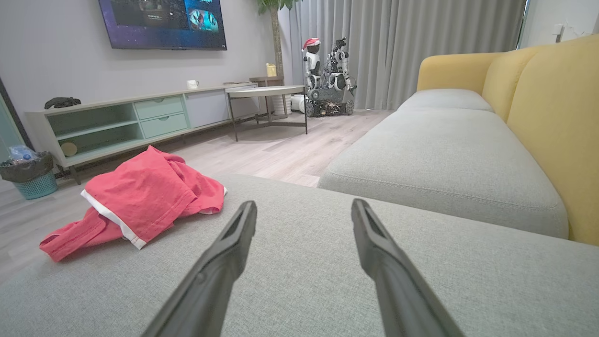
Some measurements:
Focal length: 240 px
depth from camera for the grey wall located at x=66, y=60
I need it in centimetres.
about 169.0 cm
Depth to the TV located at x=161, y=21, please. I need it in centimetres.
about 220.6 cm
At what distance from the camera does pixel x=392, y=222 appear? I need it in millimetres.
about 351 mm
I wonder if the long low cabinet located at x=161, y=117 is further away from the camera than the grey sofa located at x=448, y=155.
yes
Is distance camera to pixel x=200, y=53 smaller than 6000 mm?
yes
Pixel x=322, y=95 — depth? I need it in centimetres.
about 344.5 cm
